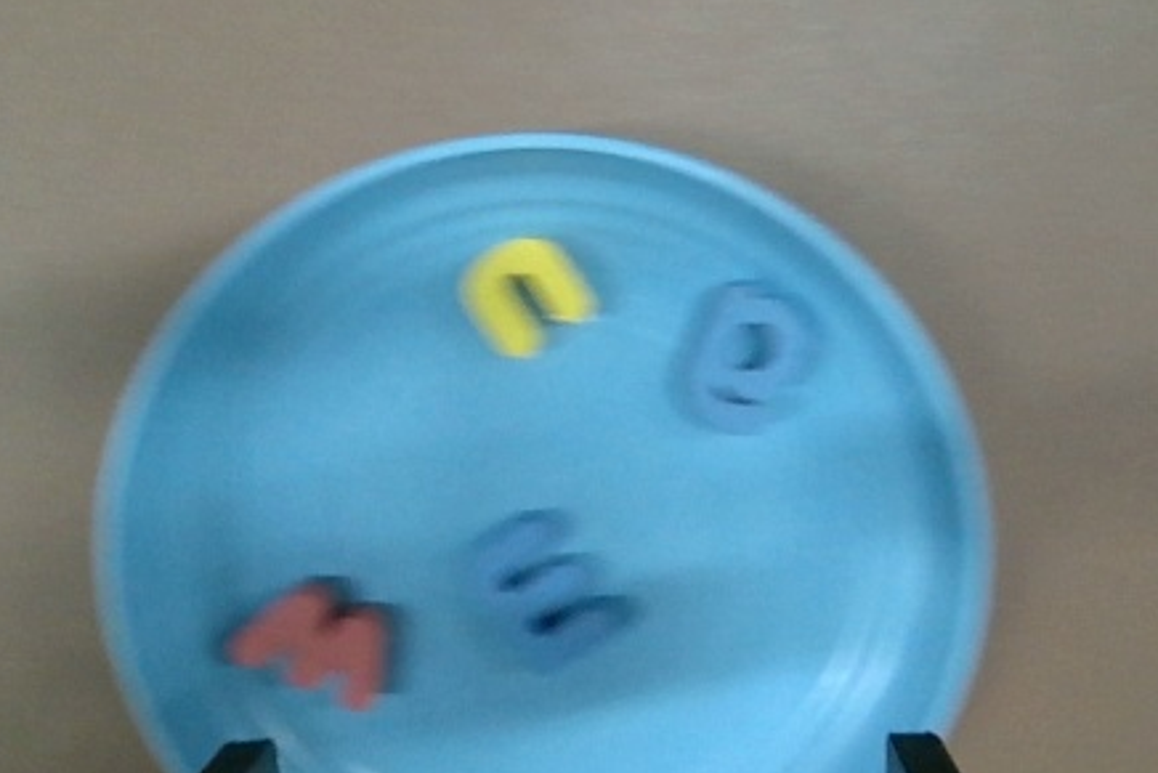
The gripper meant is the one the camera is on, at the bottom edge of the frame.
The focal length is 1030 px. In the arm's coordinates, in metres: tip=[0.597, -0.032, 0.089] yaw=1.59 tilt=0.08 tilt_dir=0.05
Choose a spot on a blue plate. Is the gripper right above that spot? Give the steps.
Blue plate: pixel (333, 426)
Spot straight below the gripper: (604, 551)
Gap right in the image ≈ -0.063 m
Gap up in the image ≈ 0.032 m
Image right, in the arm's axes = (cos(yaw), sin(yaw)) = (cos(1.59), sin(1.59)) = (-0.019, 1.000)
Image up, in the arm's axes = (-sin(yaw), cos(yaw)) = (-1.000, -0.019)
Move = gap right * image right + gap up * image up = -0.063 * (-0.019, 1.000) + 0.032 * (-1.000, -0.019) = (-0.031, -0.064) m
New position = tip + move = (0.597, -0.032) + (-0.031, -0.064) = (0.566, -0.096) m
Length of the move = sqrt((-0.031)^2 + (-0.064)^2) = 0.071 m
Lined up (within 0.02 m)? 0.071 >= 0.02, so no
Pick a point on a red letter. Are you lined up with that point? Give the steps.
Red letter: pixel (317, 646)
Spot straight below the gripper: (604, 551)
Gap right in the image ≈ -0.069 m
Gap up in the image ≈ -0.021 m
Image right, in the arm's axes = (cos(yaw), sin(yaw)) = (cos(1.59), sin(1.59)) = (-0.019, 1.000)
Image up, in the arm's axes = (-sin(yaw), cos(yaw)) = (-1.000, -0.019)
Move = gap right * image right + gap up * image up = -0.069 * (-0.019, 1.000) + (-0.021) * (-1.000, -0.019) = (0.022, -0.069) m
New position = tip + move = (0.597, -0.032) + (0.022, -0.069) = (0.619, -0.101) m
Length of the move = sqrt(0.022^2 + (-0.069)^2) = 0.072 m
Lined up (within 0.02 m)? 0.072 >= 0.02, so no
